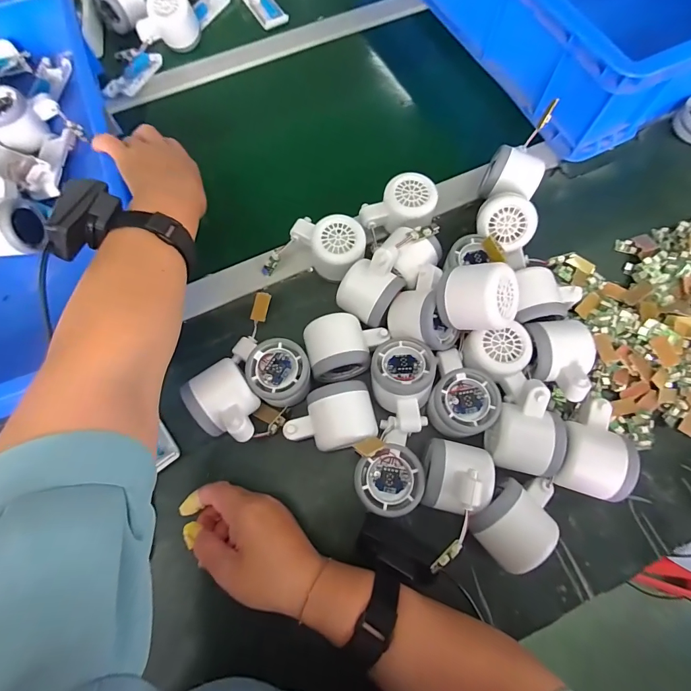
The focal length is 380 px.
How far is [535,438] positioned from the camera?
32.4cm

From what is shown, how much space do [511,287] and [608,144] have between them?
0.994ft

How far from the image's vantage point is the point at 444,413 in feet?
1.114

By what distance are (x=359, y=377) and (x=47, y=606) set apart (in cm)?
28.8

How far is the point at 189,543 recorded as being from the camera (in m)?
0.316

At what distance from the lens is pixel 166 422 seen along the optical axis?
0.378 metres

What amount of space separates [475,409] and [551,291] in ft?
0.485

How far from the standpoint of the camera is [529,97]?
1.594 ft

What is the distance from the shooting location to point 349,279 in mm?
375

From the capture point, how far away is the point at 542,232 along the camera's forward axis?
1.535 ft

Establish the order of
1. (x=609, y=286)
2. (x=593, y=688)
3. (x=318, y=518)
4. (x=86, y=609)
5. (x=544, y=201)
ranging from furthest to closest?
(x=593, y=688)
(x=544, y=201)
(x=609, y=286)
(x=318, y=518)
(x=86, y=609)

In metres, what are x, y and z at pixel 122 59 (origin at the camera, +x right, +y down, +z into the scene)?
(-0.311, -0.400, 0.528)

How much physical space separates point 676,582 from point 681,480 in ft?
2.872

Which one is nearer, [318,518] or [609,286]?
[318,518]

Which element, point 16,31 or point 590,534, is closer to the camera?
point 590,534

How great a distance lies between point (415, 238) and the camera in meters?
0.380

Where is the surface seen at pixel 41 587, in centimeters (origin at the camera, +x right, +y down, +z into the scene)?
(-12.6, 10.0, 15.7)

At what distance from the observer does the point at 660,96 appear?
0.436 meters

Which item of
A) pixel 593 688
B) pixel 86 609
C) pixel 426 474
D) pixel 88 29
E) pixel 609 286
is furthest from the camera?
pixel 593 688

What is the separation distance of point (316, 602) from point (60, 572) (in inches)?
7.07

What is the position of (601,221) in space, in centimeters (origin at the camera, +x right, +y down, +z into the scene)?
(31.2, -15.0, 46.0)

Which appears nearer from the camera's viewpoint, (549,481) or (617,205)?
(549,481)

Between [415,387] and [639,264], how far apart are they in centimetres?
31.2
